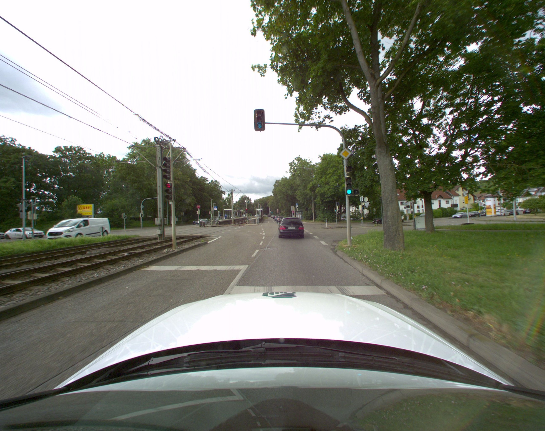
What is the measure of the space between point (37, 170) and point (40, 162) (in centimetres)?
166

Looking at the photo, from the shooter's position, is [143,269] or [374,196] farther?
[374,196]

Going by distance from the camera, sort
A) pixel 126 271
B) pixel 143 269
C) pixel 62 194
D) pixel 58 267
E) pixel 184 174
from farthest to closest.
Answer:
pixel 184 174
pixel 62 194
pixel 58 267
pixel 143 269
pixel 126 271

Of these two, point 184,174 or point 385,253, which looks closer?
point 385,253

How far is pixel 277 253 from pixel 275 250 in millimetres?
525

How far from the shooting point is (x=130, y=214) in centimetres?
4106

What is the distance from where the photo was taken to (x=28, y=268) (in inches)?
266

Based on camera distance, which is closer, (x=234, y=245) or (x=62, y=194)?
(x=234, y=245)

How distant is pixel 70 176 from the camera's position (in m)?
42.8

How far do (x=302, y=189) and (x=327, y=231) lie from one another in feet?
84.1

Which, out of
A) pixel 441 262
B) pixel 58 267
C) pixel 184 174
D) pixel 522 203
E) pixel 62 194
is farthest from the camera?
pixel 184 174

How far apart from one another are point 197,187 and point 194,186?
1.15 meters

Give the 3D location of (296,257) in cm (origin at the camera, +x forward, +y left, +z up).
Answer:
(761, -76, -157)

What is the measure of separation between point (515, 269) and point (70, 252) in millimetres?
17214

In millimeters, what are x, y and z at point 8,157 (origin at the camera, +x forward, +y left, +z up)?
(36742, 48188, 9995)

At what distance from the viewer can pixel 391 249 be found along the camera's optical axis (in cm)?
674

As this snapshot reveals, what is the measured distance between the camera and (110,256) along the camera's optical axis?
29.2 feet

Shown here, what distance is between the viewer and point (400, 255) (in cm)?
598

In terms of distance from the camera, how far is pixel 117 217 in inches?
1541

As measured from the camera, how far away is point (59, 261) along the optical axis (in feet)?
26.3

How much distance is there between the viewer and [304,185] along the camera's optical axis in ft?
141

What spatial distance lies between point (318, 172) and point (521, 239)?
34.3 m

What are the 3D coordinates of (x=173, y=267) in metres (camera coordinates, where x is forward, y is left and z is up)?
(6.38, 3.21, -1.65)
